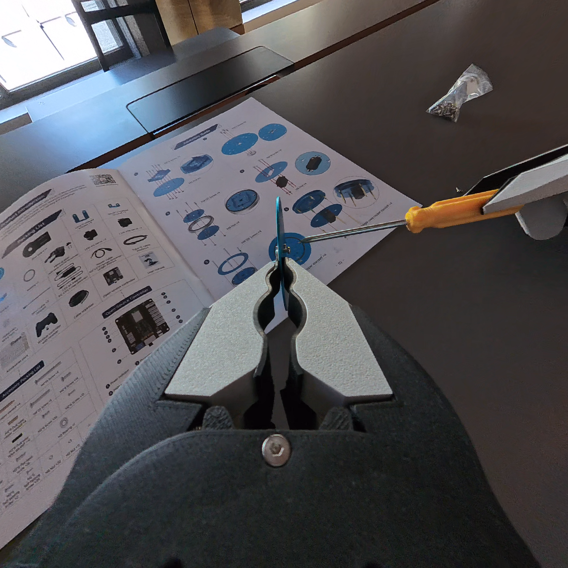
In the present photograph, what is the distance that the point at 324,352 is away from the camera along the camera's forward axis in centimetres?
7.6

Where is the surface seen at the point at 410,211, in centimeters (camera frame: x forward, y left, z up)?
(16.2, -8.6, 4.9)

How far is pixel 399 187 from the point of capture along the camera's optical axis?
9.77 inches

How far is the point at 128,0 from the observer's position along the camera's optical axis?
4.346ft

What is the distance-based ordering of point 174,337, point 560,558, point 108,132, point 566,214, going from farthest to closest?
point 108,132 → point 566,214 → point 560,558 → point 174,337

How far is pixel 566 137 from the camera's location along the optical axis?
0.259 meters

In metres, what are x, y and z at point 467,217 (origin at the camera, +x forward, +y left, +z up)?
(0.155, -0.120, 0.043)

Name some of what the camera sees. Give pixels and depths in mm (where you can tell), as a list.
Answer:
- small screw (286, 249)
- dark table (461, 338): 177 mm
- thin blue metal disc (279, 227): 137 mm
- open instruction booklet (153, 245): 229 mm

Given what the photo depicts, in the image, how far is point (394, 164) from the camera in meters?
0.263

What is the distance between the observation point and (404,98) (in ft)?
1.035

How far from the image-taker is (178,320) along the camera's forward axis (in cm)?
19.0

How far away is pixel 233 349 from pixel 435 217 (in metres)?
0.154

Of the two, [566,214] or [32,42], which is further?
[32,42]

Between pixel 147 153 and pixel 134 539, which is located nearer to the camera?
pixel 134 539

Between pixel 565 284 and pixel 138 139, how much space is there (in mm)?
483

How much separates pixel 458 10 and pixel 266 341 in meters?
0.674

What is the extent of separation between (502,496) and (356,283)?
15.3 cm

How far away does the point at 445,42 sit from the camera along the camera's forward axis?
0.371 meters
